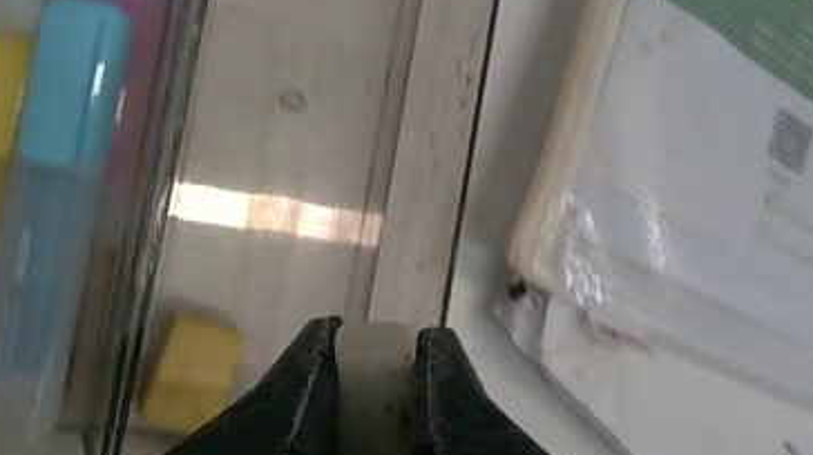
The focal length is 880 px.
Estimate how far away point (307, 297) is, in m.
0.282
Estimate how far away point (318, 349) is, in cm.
13.0
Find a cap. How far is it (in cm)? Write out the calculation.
Pixel: (83, 43)
Edge pixels: (58, 168), (92, 0)
Apparent span = sqrt((92 - 58)^2 + (168 - 0)^2) = 171 px
True span: about 4.5 cm
Depth = focal length * true span / apparent span = 880 * 4.5 / 171 = 23.2 cm
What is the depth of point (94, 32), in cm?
22.7
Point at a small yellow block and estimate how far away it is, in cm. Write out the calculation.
Pixel: (193, 382)
Edge pixels: (176, 428), (211, 322)
Apparent span = sqrt((211 - 176)^2 + (428 - 322)^2) = 112 px
True span: about 3.2 cm
Depth = focal length * true span / apparent span = 880 * 3.2 / 112 = 25.1 cm
